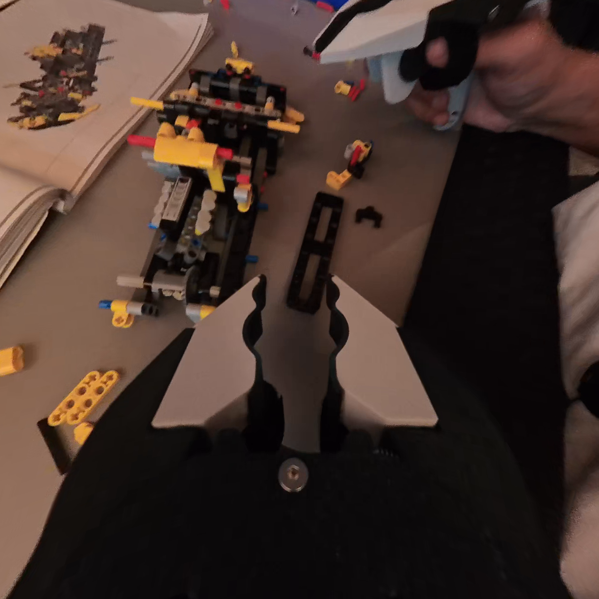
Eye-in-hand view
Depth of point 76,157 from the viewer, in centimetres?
19.7 centimetres
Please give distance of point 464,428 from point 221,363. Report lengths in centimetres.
6.8 centimetres
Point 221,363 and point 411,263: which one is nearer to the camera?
point 221,363
